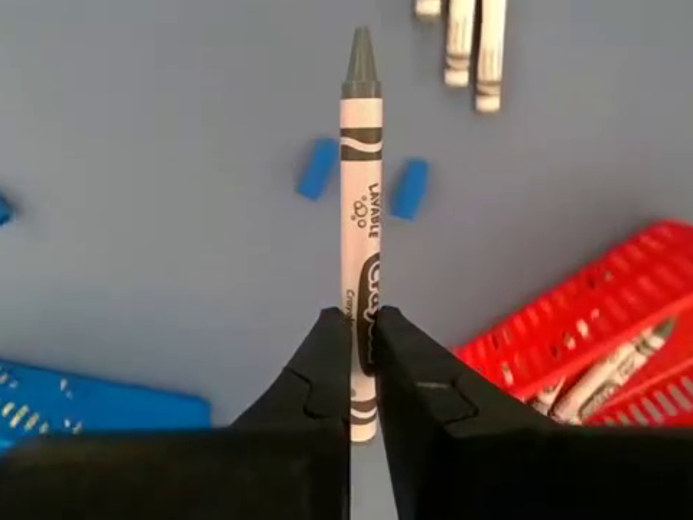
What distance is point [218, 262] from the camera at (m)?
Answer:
0.217 metres
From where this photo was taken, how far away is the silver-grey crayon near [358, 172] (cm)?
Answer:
9.2 centimetres
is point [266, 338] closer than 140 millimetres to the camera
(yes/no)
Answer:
No
